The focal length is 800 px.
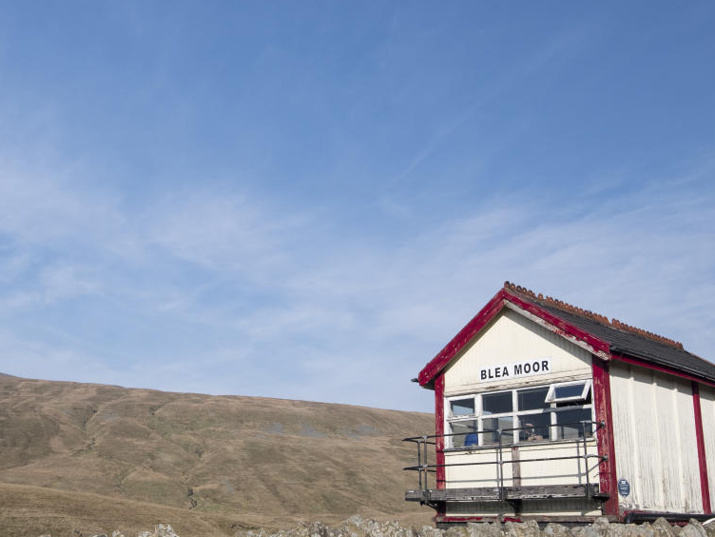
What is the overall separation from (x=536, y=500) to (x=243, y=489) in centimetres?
3708

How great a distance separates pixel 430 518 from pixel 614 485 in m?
26.5

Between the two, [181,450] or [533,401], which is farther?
[181,450]

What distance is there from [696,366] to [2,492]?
2403 cm

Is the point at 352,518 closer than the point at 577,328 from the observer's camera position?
Yes

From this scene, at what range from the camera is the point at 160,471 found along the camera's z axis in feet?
179

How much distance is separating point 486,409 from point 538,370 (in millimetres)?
1690

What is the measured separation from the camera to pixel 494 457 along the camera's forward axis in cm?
1872

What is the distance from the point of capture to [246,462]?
195ft

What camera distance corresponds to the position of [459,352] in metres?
20.0

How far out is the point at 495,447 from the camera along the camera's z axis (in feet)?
61.0

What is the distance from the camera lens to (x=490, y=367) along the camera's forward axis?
19.4 meters

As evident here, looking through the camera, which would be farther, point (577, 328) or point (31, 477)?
point (31, 477)

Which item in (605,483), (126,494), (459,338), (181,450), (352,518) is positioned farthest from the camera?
(181,450)

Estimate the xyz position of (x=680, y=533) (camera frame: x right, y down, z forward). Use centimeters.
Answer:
(487, 403, 1245)

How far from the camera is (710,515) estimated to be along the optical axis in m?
18.9

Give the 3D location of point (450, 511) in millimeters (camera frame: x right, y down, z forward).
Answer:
(2238, 5920, 19457)

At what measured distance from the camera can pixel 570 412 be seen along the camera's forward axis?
1795 centimetres

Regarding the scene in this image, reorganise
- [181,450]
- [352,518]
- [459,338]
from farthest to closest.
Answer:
[181,450]
[459,338]
[352,518]

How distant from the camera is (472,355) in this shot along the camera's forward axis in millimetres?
19836

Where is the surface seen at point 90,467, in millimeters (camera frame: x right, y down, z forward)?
(-18160, 13533, 52573)

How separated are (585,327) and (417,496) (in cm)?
559

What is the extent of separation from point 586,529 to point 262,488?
43.6 m
